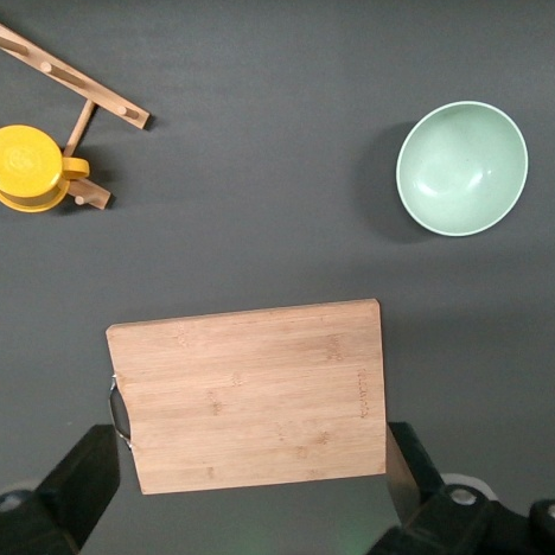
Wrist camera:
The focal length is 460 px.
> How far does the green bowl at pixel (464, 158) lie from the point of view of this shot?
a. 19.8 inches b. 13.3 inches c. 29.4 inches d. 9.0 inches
a
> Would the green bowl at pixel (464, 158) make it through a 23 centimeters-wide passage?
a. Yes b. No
a
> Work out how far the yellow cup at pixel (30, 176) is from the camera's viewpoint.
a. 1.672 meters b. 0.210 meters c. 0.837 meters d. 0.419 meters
d
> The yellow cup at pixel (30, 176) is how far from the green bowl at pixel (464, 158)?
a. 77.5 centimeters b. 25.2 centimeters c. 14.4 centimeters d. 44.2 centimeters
d
